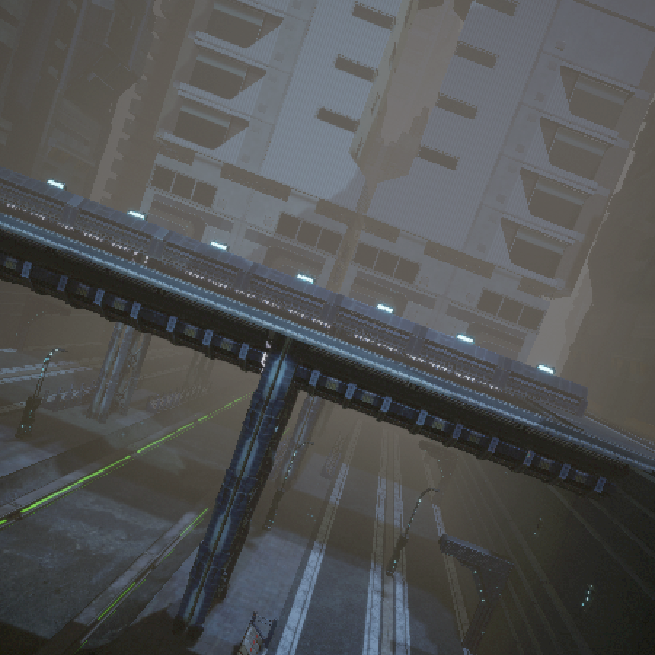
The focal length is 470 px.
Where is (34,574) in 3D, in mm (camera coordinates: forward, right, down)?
(19896, -11851, 10201)

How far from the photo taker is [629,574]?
1272 centimetres

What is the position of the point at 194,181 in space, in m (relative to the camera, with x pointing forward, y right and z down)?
(59.10, -15.29, -17.02)

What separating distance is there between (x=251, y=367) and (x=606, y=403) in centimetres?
4209

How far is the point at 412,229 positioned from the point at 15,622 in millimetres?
48753

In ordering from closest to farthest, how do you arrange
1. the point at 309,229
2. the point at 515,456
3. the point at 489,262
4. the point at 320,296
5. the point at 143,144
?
the point at 515,456 < the point at 320,296 < the point at 489,262 < the point at 309,229 < the point at 143,144

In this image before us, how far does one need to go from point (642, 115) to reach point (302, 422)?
55608 mm

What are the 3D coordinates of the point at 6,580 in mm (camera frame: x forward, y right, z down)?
(19210, -12455, 10024)

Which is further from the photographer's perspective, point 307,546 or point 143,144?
point 143,144

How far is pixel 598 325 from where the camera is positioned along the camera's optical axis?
2156 inches

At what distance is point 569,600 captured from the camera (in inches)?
609

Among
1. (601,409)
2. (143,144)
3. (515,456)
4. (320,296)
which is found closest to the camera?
(515,456)

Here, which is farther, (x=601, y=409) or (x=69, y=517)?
(x=601, y=409)

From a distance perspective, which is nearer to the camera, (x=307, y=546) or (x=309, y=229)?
(x=307, y=546)

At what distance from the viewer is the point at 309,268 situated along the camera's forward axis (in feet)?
187

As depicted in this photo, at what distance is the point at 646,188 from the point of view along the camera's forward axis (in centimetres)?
5069

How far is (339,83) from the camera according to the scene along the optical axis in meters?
56.3

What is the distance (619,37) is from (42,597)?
6986 centimetres

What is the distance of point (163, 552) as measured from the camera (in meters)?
22.6

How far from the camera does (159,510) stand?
27279mm

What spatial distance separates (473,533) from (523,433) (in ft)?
51.7

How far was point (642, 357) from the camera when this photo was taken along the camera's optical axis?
40.6 metres

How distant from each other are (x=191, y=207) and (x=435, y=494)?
142 ft
